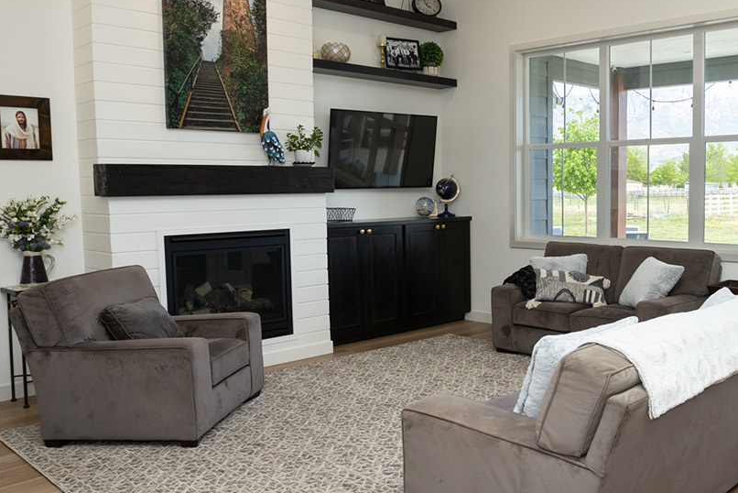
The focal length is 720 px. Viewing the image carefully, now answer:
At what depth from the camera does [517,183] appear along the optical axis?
21.3 feet

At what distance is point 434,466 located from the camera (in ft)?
8.26

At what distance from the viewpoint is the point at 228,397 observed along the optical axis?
13.9ft

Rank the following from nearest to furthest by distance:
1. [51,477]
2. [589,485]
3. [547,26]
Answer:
[589,485] → [51,477] → [547,26]

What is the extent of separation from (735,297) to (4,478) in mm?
3367

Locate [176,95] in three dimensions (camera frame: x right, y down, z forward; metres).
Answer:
(-1.26, -1.03, 5.25)

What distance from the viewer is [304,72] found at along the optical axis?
583 centimetres

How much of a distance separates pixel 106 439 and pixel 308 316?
6.91ft

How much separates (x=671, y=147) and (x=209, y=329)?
3.65 m

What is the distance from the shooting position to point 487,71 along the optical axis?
6687mm

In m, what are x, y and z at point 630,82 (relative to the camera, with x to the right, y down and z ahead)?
(2.16, -1.36, 5.64)

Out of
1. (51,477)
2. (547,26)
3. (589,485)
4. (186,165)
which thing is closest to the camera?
(589,485)

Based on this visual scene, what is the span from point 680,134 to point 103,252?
166 inches

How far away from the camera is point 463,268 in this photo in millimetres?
6952

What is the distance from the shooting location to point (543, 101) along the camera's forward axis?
6.36m

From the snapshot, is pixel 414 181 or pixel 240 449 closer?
pixel 240 449

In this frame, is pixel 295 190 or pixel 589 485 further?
pixel 295 190

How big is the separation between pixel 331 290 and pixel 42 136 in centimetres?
230

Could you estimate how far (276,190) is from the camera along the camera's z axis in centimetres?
558

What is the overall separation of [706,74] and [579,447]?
410 centimetres

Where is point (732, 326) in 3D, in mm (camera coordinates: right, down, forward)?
(1316, 291, 2401)

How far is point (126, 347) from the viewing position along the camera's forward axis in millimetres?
3871

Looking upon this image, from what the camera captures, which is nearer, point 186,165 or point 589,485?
point 589,485
